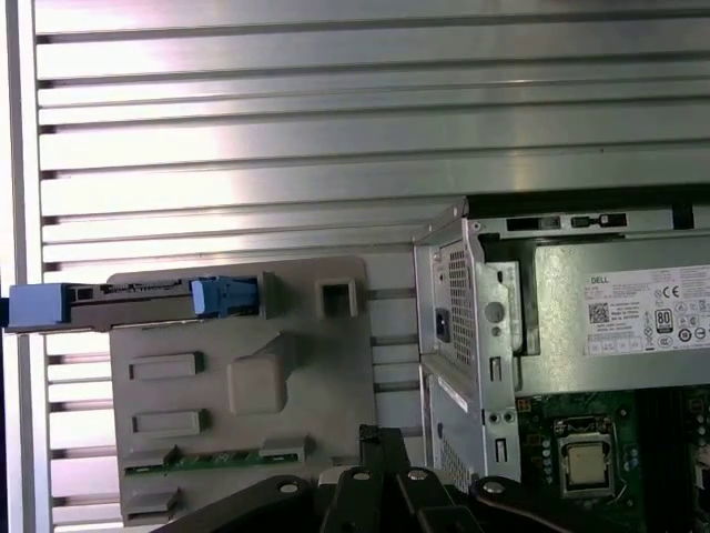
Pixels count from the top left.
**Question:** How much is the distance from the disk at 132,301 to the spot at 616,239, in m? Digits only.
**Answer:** 0.247

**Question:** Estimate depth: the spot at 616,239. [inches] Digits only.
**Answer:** 8.7

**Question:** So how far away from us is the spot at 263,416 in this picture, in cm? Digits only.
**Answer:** 36.5

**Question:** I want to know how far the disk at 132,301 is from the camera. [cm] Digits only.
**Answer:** 22.0

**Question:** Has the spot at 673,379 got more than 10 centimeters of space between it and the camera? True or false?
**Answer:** True

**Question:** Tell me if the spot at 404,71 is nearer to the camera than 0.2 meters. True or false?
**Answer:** False

